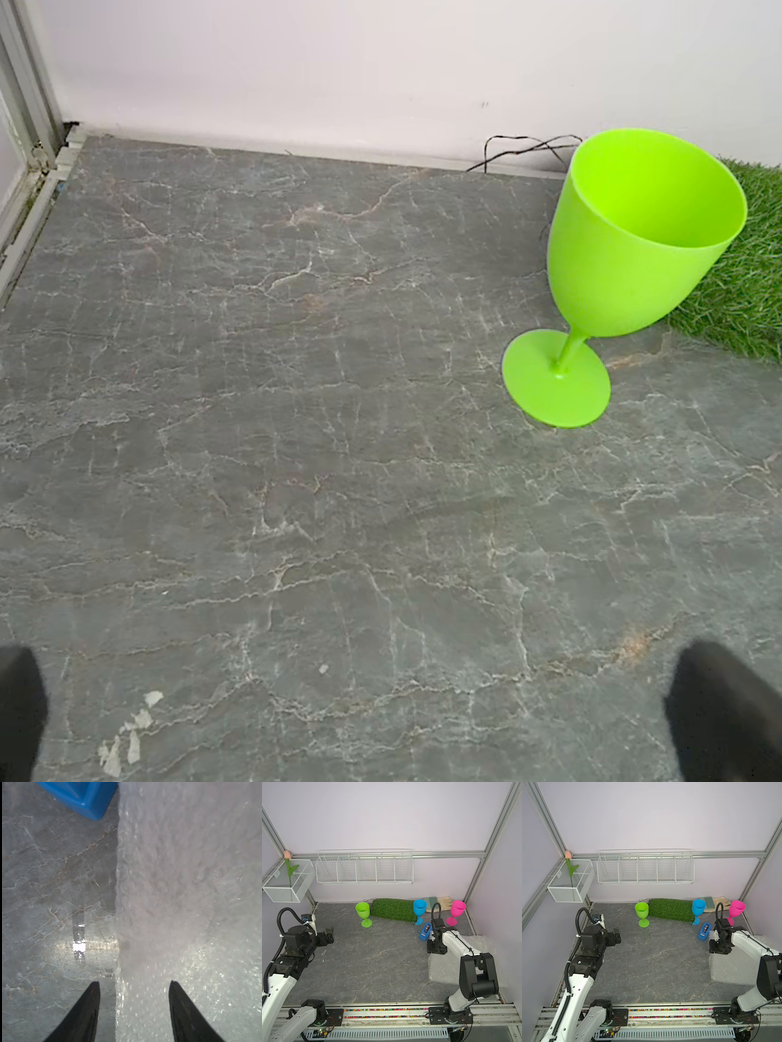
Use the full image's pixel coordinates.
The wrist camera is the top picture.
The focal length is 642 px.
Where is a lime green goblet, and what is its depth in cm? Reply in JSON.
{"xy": [635, 244], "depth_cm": 29.6}
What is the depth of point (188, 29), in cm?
53.5
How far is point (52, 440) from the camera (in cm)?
40.2
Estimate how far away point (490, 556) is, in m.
0.372
